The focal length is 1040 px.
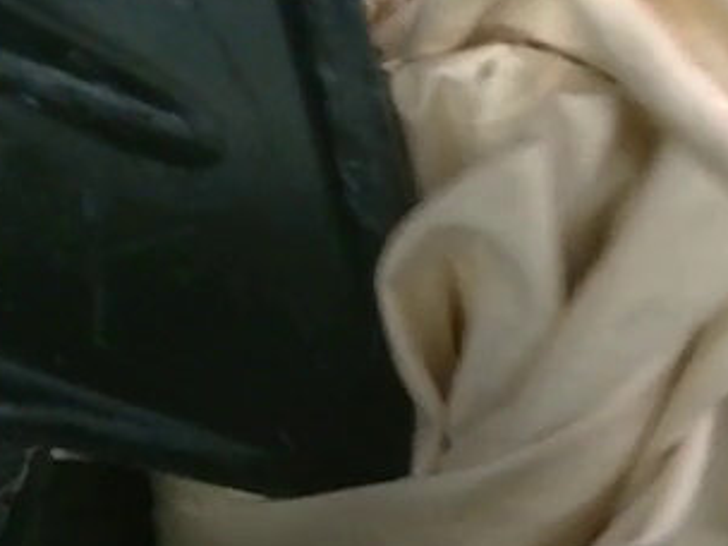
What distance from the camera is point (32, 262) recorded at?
0.07 m

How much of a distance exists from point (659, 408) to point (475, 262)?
0.02 meters

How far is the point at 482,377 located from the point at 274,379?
15 millimetres

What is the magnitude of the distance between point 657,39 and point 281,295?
30mm

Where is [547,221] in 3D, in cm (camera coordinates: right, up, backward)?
(1.2, 0.3, -6.7)

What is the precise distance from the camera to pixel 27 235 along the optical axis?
64 mm

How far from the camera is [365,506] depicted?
0.253 ft

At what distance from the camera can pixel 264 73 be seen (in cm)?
6.1

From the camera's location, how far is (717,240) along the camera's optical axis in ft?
0.21

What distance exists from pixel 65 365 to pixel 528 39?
1.48 inches

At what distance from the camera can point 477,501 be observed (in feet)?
0.24

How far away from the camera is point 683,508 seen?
0.07 meters

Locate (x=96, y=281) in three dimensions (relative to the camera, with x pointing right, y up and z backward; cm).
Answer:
(-1.7, 0.0, -6.7)

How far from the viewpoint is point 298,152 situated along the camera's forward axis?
0.212 ft

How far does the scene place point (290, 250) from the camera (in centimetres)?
6.9

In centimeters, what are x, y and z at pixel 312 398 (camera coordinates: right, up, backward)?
(-0.4, -0.9, -7.5)

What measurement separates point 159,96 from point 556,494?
38 mm

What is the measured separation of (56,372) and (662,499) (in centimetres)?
4.3
